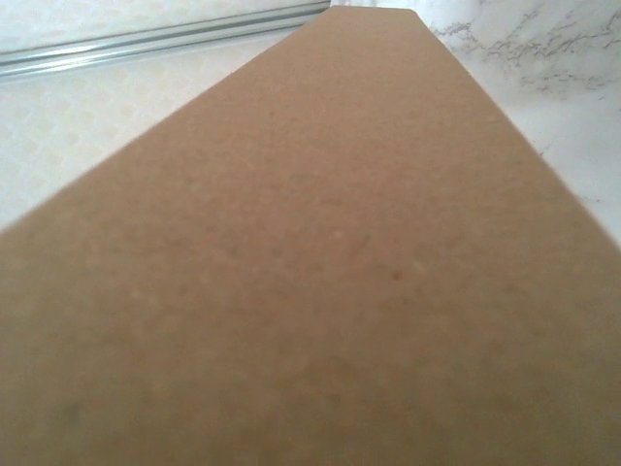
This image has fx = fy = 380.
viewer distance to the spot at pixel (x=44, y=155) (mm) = 696
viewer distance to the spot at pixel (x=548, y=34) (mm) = 240
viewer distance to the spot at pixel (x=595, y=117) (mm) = 222
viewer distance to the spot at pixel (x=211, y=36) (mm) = 723
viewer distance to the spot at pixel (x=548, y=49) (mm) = 243
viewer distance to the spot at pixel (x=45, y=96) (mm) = 693
